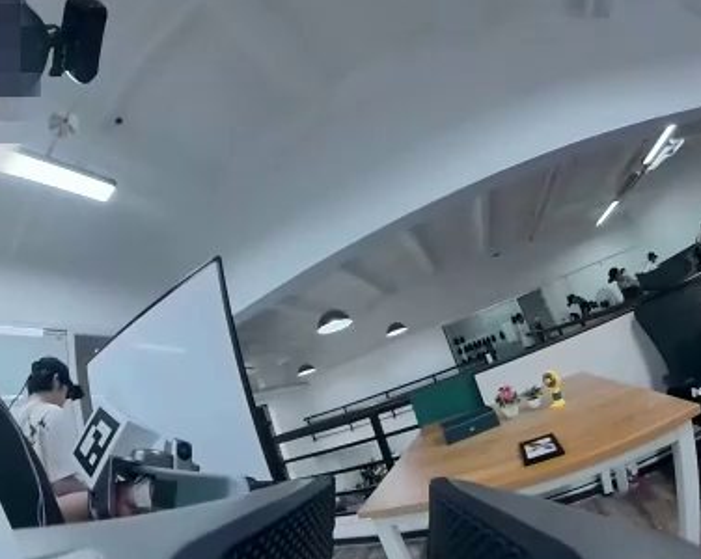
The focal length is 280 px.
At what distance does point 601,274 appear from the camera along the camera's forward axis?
493.4 centimetres

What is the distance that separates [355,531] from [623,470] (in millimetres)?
2043

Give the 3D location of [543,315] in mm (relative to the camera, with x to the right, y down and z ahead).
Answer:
(4418, 671, 5576)

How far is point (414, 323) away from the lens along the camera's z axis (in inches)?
260.57

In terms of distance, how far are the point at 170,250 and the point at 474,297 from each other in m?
5.91

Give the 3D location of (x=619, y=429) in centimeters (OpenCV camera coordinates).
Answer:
(70.1, 35.4, 46.7)

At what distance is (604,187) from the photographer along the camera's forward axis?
4175 millimetres

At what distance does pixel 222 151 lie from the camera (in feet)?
8.07

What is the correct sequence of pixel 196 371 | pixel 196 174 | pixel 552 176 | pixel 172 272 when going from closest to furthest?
1. pixel 196 371
2. pixel 196 174
3. pixel 172 272
4. pixel 552 176

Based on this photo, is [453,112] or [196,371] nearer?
[196,371]

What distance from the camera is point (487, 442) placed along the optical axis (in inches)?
32.84

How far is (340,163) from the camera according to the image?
2.42 metres

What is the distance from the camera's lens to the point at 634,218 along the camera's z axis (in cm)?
428.1

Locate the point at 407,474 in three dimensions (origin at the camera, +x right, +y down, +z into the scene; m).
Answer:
(0.197, 0.700, 0.844)

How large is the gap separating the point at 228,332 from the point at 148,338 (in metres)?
0.49

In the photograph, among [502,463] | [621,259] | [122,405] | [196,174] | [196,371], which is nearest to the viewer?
[502,463]

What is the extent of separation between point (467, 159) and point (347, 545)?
10.208ft

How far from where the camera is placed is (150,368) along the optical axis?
101.1cm

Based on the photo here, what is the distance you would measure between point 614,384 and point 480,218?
4511 millimetres

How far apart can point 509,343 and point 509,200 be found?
10.949ft

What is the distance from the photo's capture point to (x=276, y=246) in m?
2.52

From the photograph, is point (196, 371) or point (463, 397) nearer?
point (196, 371)

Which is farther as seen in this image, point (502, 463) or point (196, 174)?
point (196, 174)
